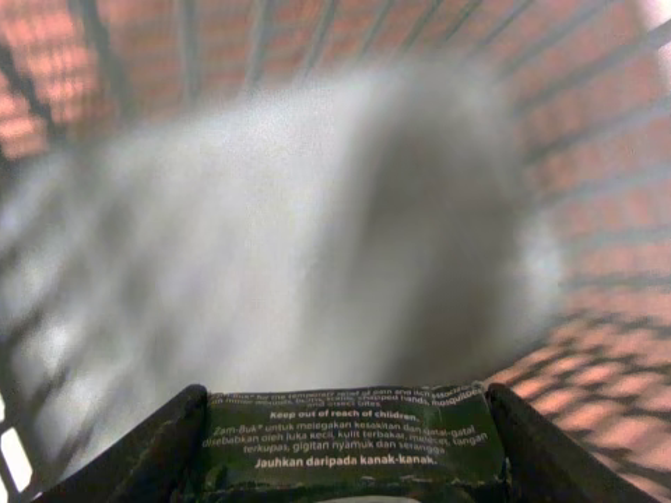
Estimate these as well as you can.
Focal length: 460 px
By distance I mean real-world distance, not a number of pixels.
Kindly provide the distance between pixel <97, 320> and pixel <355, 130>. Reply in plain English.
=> Pixel <97, 320> and pixel <355, 130> sit about 7.6 in from each other.
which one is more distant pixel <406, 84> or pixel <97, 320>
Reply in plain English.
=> Of the pair pixel <406, 84> and pixel <97, 320>, the one farther out is pixel <406, 84>.
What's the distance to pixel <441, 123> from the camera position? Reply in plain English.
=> As far as I can tell, pixel <441, 123> is 12.5 in from the camera.
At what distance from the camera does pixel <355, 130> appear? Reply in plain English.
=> As far as I can tell, pixel <355, 130> is 11.7 in from the camera.
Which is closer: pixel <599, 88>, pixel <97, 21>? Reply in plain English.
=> Weighing pixel <599, 88> against pixel <97, 21> for camera distance, the nearer is pixel <97, 21>.
